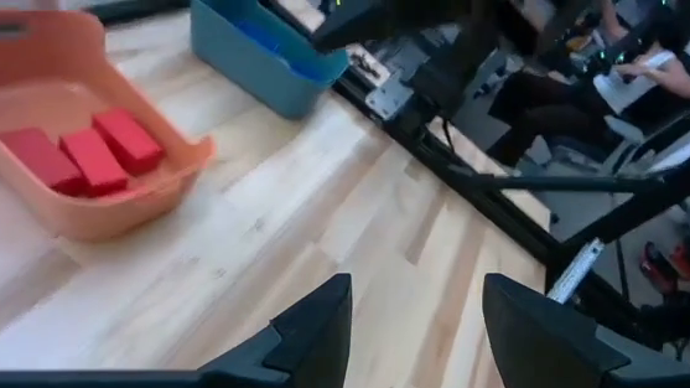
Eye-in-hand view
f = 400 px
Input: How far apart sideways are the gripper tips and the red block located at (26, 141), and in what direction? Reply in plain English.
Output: Centering the tool tip on the red block located at (26, 141) calls for a sideways translation of 30.6 centimeters to the left.
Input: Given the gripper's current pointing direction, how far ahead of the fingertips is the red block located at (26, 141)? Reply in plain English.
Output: The remaining forward travel before the fingers are even with the red block located at (26, 141) is 23.9 centimeters.
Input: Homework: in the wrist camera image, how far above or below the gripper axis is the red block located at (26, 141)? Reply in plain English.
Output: The vertical component of the red block located at (26, 141)'s offset from the gripper axis, in the wrist image, is 0.9 centimeters up.
